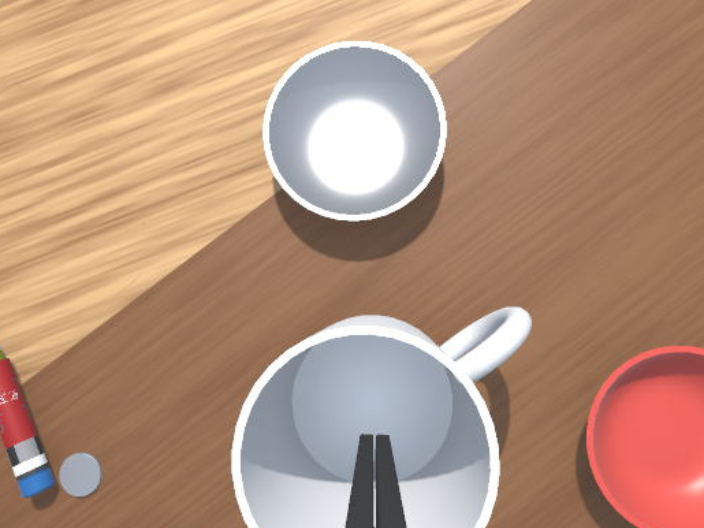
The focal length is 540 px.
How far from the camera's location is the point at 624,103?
0.283m

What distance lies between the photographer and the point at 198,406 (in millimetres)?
288

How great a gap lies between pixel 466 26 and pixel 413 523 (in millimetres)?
249

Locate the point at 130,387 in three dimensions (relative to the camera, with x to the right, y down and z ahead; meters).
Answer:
(-0.119, 0.066, 0.291)

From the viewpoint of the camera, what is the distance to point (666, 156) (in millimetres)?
280

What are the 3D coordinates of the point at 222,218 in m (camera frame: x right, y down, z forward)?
(-0.071, -0.025, 0.294)

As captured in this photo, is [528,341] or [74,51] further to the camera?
[74,51]

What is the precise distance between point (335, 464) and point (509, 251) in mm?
143

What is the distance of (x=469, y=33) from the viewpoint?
0.292m

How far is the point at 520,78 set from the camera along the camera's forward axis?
0.943 ft

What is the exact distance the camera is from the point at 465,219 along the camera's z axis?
28.5 cm

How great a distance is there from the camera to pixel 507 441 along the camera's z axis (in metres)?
0.277

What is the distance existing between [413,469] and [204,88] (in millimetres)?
234

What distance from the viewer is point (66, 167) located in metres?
0.302

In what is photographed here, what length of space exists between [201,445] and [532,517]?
0.174 m
